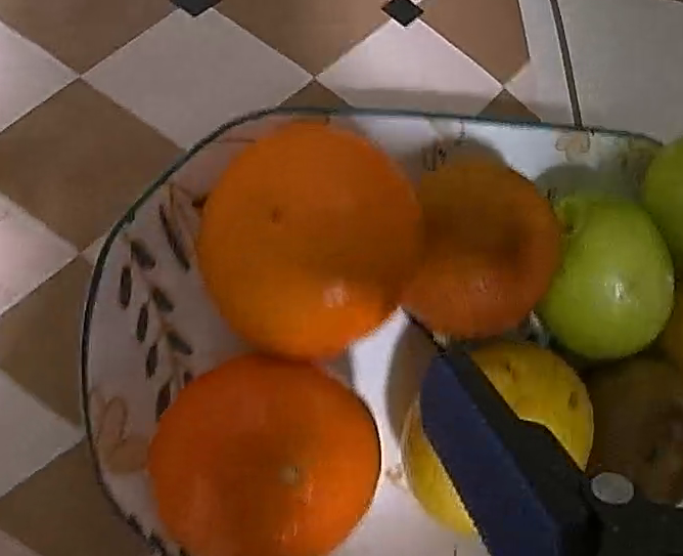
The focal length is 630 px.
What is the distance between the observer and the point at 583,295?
197 millimetres

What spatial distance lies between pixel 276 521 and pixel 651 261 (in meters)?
0.143

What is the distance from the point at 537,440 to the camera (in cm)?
9.3

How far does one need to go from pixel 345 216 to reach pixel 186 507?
0.275 ft

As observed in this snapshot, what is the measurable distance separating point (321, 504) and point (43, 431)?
0.095 metres

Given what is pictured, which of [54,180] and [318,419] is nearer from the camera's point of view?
[318,419]

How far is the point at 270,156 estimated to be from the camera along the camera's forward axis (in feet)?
0.519

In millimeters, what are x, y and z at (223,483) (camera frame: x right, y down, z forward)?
(-27, 52, 149)

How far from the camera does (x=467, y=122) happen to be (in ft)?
0.681

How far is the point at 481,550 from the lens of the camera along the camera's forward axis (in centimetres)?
21.3

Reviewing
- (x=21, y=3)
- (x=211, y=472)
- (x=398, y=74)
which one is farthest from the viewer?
(x=398, y=74)

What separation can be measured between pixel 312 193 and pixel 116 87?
0.291ft

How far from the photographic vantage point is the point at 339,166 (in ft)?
0.516

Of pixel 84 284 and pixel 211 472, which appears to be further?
pixel 84 284

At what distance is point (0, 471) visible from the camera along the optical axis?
0.585 feet

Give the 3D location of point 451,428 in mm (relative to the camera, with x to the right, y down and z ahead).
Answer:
(20, 27, 109)

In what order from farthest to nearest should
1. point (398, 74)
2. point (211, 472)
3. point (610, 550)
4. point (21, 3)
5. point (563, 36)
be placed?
point (563, 36) > point (398, 74) > point (21, 3) > point (211, 472) > point (610, 550)

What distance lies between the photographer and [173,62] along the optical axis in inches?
7.84

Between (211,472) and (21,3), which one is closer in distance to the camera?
(211,472)

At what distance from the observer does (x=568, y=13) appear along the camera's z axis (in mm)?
263

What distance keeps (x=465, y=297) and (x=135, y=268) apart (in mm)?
95

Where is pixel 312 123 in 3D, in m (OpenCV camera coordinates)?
(-0.007, -0.042, 0.169)
